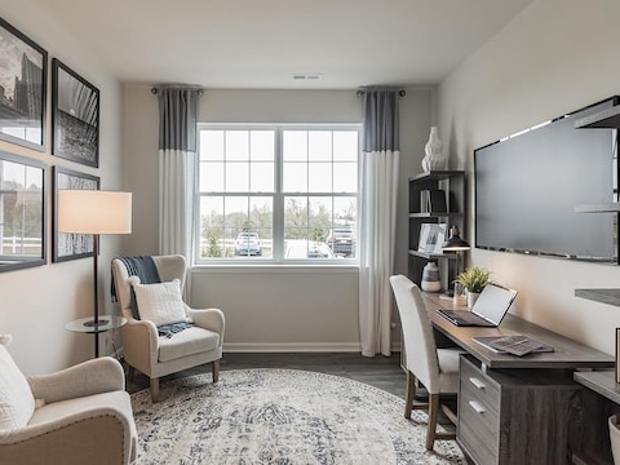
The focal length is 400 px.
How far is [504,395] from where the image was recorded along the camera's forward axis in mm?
1782

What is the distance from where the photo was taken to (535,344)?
1.99 metres

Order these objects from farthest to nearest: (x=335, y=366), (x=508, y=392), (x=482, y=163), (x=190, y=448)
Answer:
(x=335, y=366)
(x=482, y=163)
(x=190, y=448)
(x=508, y=392)

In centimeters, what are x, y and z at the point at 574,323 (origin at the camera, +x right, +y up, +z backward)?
(138, -48, -219)

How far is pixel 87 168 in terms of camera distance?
3126mm

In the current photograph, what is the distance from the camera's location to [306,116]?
4.03 m

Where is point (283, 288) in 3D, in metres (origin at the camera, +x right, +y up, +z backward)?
(-0.28, -0.57, -4.03)

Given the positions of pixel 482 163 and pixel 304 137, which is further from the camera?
pixel 304 137

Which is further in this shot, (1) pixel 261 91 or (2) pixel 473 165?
(1) pixel 261 91

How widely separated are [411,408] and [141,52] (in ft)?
10.9

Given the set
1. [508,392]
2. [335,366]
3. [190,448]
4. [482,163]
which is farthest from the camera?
[335,366]

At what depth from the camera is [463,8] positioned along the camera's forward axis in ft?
8.47

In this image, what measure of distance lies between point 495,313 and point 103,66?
11.8 ft

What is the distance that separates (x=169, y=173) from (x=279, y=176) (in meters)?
1.10

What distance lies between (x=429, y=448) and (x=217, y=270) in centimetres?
244

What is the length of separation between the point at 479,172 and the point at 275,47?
1823mm

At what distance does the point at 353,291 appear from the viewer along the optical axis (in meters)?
4.07

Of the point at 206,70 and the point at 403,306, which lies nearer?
the point at 403,306

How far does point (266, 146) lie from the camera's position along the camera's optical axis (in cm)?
413

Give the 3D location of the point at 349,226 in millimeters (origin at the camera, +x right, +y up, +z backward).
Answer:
(403, 61, -4192)

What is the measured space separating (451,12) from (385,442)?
271 cm

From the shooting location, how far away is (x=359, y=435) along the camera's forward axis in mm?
2457

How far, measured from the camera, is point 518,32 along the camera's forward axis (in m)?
2.68
